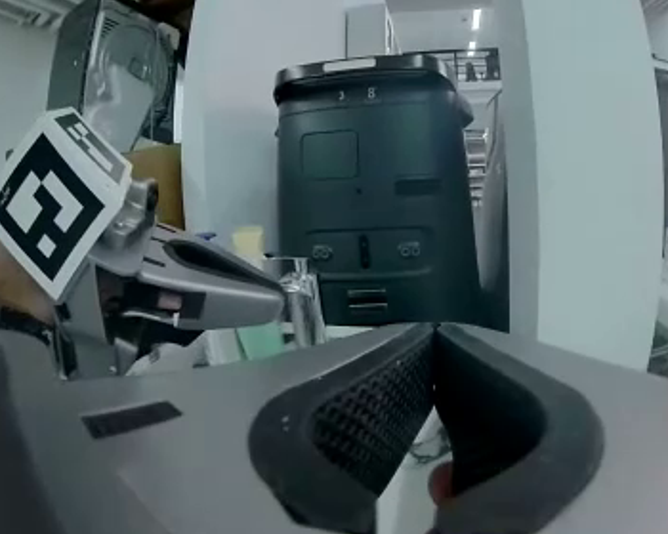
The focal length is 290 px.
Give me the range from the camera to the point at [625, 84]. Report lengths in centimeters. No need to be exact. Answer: Approximately 20 cm.
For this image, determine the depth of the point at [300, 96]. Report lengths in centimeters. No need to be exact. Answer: Somewhere near 71 cm.
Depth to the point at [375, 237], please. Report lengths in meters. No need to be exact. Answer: The camera is 0.73 m from the point at [375, 237].
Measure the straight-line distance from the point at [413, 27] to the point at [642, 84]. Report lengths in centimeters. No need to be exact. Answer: 551 cm or so.
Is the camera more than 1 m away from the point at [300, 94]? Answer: no
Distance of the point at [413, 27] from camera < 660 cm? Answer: yes
